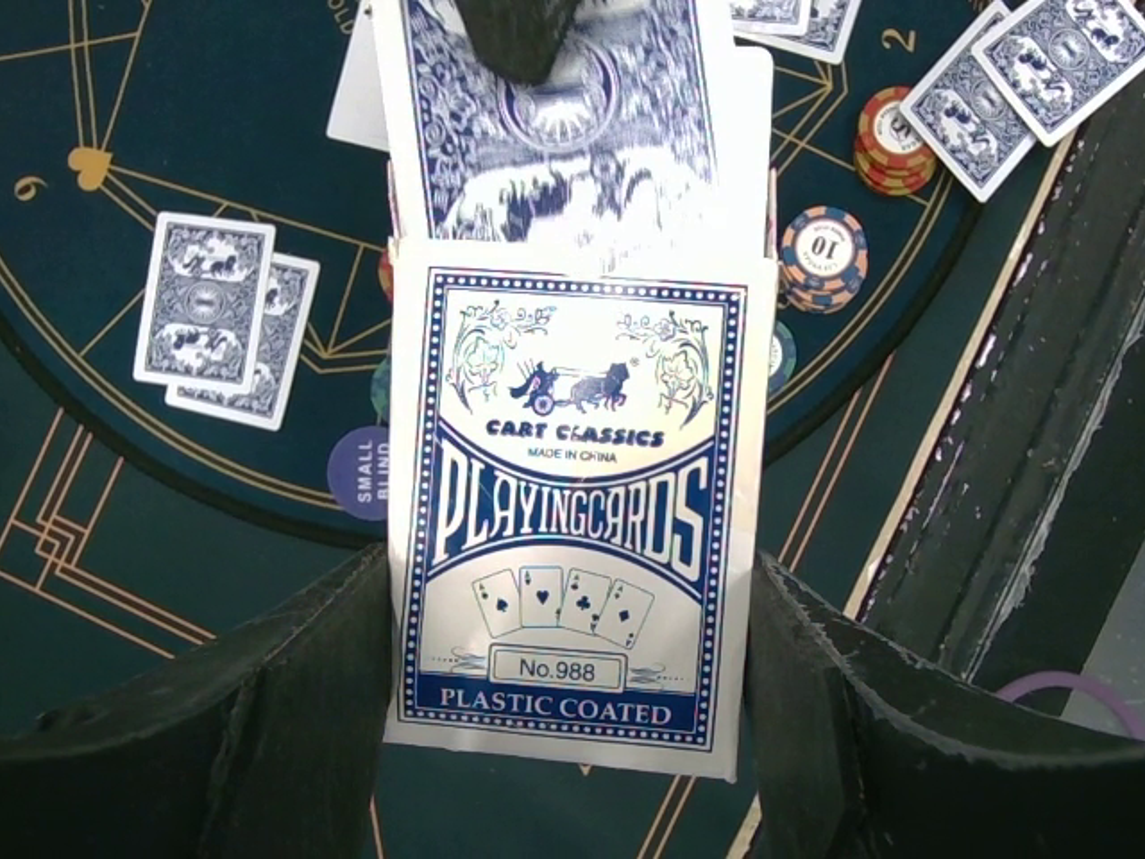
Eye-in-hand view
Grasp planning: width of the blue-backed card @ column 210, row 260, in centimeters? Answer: 6.3
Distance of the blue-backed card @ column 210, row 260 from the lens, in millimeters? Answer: 391
